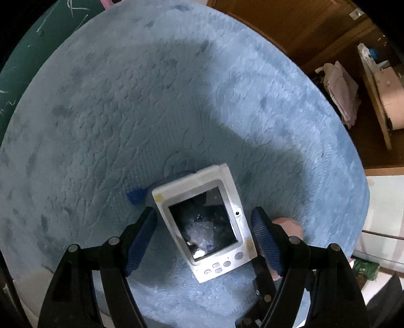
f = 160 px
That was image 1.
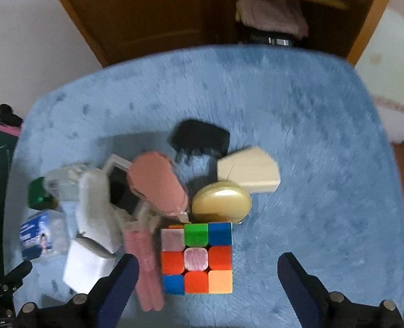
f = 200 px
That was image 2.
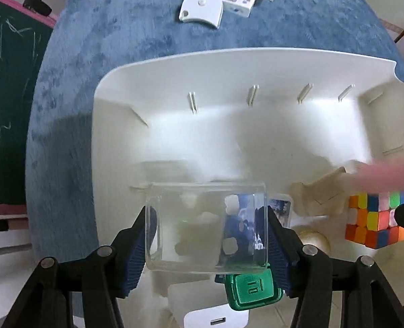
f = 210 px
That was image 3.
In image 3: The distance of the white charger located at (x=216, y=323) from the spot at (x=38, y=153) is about 11.0 inches.
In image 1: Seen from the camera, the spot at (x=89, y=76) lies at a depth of 4.2 inches.
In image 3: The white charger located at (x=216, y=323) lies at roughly 4.8 inches from the camera.
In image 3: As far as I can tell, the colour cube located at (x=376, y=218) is 5.3 inches from the camera.
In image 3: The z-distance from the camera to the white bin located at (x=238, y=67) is 5.7 inches.
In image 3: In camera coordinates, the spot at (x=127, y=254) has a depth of 3.0 inches.
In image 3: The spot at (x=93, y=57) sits 9.1 inches from the camera.
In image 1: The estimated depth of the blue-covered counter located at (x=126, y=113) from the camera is 4.6 inches.
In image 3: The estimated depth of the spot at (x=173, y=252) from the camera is 4.0 inches.
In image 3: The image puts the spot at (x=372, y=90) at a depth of 6.9 inches.
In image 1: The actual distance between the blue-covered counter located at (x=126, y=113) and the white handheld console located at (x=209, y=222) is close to 4.4 inches.
